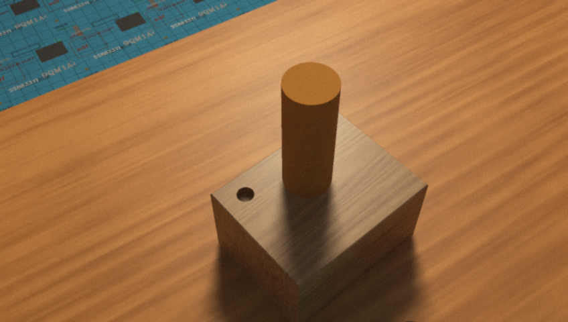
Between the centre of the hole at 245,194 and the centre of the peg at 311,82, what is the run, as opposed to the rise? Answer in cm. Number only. 3.0
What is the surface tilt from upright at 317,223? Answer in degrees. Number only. 90
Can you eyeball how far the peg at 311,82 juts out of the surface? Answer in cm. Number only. 6.1
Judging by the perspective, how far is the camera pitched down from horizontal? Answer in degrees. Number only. 52
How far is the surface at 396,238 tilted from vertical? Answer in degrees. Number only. 0
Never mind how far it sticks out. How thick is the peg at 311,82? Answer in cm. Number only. 2.3
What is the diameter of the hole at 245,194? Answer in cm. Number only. 0.8
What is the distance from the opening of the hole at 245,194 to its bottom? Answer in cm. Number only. 0.4
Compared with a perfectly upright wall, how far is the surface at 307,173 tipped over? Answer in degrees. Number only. 0
